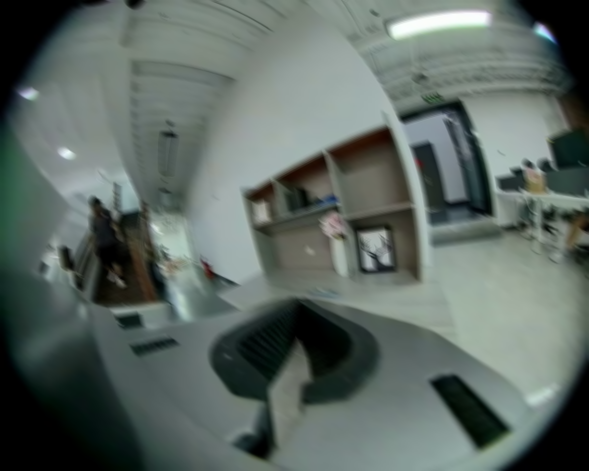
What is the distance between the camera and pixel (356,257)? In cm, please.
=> 57 centimetres
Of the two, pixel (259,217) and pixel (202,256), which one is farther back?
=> Pixel (202,256)
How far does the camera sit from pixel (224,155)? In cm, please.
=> 130 centimetres
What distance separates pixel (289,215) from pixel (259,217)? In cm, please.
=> 30 centimetres
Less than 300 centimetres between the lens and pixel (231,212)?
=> Yes
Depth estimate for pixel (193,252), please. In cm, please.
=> 340 centimetres
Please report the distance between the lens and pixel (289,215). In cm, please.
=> 67 centimetres
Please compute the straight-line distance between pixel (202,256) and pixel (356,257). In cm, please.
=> 346 centimetres
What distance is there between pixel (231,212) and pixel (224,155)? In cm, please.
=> 65 centimetres
